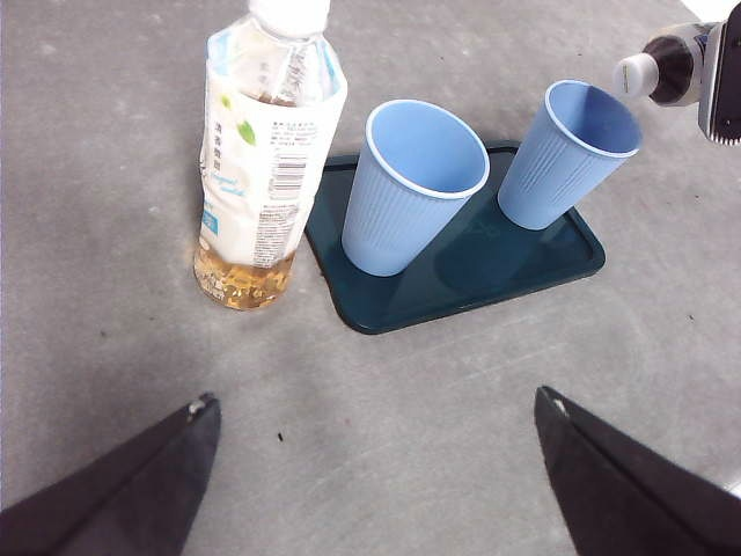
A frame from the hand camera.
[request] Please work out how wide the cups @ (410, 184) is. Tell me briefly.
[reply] About 73 millimeters across.
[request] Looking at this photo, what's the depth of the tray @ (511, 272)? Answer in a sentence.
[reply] It's roughly 439 millimeters from the lens.
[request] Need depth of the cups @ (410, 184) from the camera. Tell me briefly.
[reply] About 302 millimeters.
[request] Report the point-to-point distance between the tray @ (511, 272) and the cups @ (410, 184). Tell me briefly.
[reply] Best guess: 172 millimeters.
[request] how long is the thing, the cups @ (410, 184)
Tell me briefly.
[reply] Best guess, 118 millimeters.
